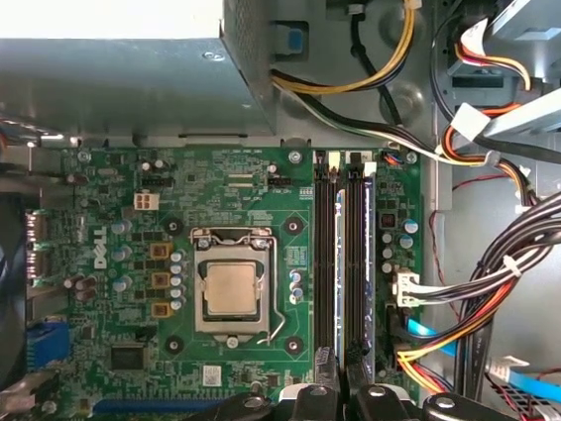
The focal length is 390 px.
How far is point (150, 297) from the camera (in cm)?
24.5
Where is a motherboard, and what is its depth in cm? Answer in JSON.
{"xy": [205, 264], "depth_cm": 24.2}
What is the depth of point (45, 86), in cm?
14.9
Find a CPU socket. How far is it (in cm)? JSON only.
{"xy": [234, 259], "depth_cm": 24.2}
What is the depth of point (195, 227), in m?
0.246
